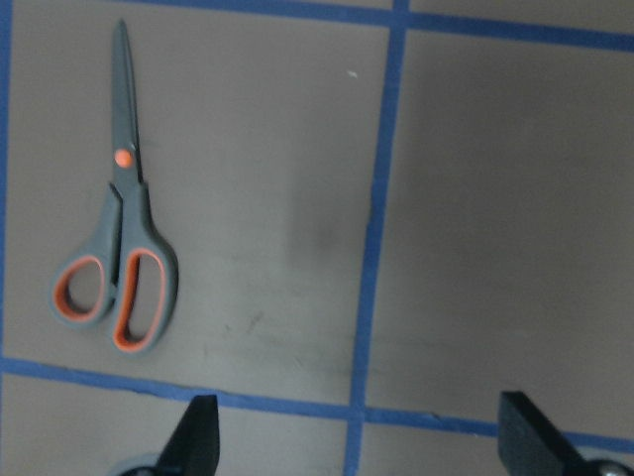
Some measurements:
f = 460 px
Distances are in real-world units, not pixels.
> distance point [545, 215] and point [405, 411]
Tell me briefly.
The distance from point [545, 215] to point [405, 411] is 15.1cm.
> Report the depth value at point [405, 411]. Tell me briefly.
Along the camera's viewing axis, point [405, 411] is 29.8cm out.
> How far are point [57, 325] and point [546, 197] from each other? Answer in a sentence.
The direct distance between point [57, 325] and point [546, 197] works out to 32.2cm.
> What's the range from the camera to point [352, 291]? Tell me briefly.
The camera is separated from point [352, 291] by 29.0cm.
